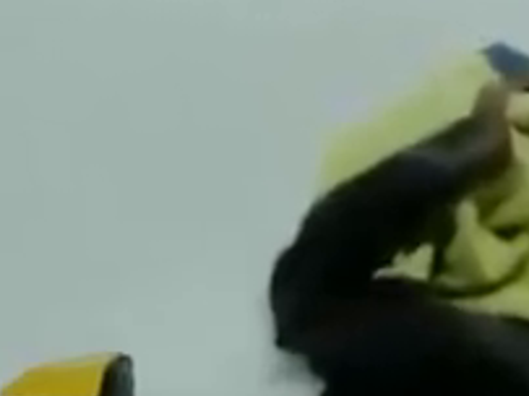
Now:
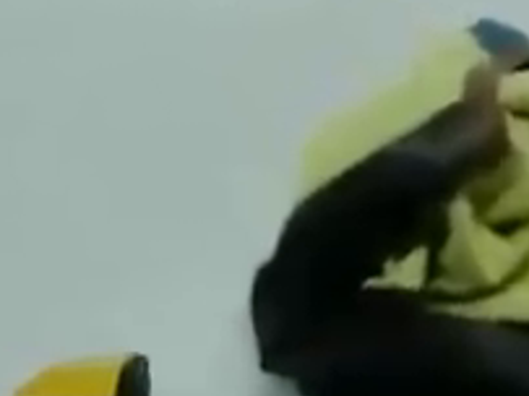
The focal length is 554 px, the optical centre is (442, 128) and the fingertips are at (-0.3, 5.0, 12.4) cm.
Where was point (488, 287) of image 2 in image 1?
[487, 285]
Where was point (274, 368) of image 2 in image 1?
[289, 345]
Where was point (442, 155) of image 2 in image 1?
[450, 163]
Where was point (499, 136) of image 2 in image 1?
[503, 149]
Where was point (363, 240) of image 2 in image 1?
[376, 234]
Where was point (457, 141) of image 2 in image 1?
[465, 152]
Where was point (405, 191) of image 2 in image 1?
[416, 193]
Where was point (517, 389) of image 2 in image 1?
[510, 372]
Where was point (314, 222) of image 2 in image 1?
[333, 215]
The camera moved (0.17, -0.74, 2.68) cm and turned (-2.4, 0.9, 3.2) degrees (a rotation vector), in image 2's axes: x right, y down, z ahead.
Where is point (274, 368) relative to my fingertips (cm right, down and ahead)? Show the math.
Match in image 1: (289, 345)
Lens distortion: too large to triangulate
Estimated depth ~ 20.7 cm
Right of the camera ~ -6.9 cm
Down from the camera ~ 10.0 cm
From the fingertips = (right, down, depth) - fingertips = (-6.9, 10.0, 20.7) - (-0.3, 5.0, 12.4) = (-6.6, 5.0, 8.3) cm
Between the fingers? no
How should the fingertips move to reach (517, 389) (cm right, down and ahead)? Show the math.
Match in image 1: (510, 372)
Lens distortion: too large to triangulate
Estimated depth ~ 18.6 cm
Right of the camera ~ 2.8 cm
Down from the camera ~ 9.6 cm
From the fingertips = (right, down, depth) - fingertips = (2.8, 9.6, 18.6) - (-0.3, 5.0, 12.4) = (3.1, 4.6, 6.2) cm
Between the fingers? no
